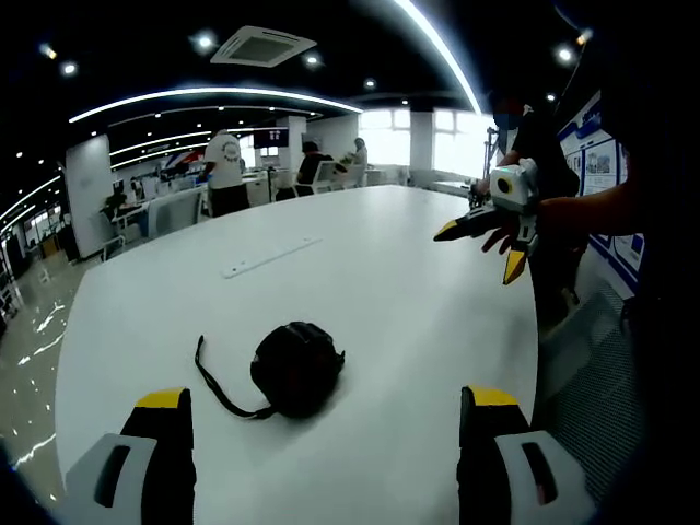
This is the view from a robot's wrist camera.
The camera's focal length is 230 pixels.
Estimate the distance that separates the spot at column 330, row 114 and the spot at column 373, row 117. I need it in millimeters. 1406 mm
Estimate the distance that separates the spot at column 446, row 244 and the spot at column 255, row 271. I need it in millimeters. 528 mm
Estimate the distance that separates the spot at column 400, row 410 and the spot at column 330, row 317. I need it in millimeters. 178 mm
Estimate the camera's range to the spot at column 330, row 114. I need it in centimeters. 573.2 cm
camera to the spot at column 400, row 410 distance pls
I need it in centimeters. 21.0 cm
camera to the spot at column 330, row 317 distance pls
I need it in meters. 0.349 m
